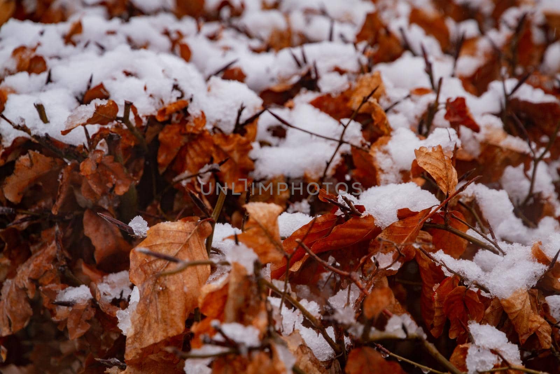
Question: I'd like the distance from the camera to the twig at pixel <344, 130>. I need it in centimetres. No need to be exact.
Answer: 30 cm

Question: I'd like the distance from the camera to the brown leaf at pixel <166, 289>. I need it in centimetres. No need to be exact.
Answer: 22 cm

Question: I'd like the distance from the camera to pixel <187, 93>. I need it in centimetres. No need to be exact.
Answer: 32 cm

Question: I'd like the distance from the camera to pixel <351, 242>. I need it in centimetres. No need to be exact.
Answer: 26 cm

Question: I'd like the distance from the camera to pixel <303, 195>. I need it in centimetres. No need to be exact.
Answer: 32 cm

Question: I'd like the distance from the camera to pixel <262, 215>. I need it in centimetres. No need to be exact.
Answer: 21 cm

